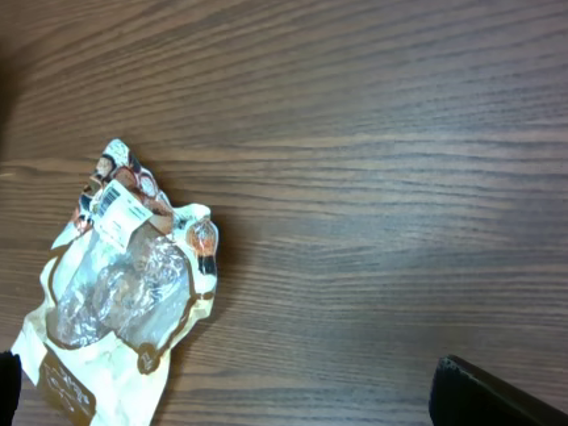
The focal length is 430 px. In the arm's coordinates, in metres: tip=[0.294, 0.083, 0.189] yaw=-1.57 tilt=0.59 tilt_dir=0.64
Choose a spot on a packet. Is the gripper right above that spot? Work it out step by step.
Packet: at (128, 279)
Going straight down, the gripper lands at: (335, 288)
Error right in the picture ~ -0.141 m
Error up in the picture ~ 0.002 m
Picture right, in the arm's axes = (cos(yaw), sin(yaw)) = (cos(-1.57), sin(-1.57)) = (0.001, -1.000)
Picture up, in the arm's axes = (-sin(yaw), cos(yaw)) = (1.000, 0.001)
Move = error right * picture right + error up * picture up = -0.141 * (0.001, -1.000) + 0.002 * (1.000, 0.001) = (0.002, 0.141) m
Target = tip + move = (0.294, 0.083) + (0.002, 0.141) = (0.296, 0.224) m
Length of the move = sqrt(0.002**2 + 0.141**2) = 0.141 m
Lined up (within 0.02 m)? 0.141 >= 0.02, so no
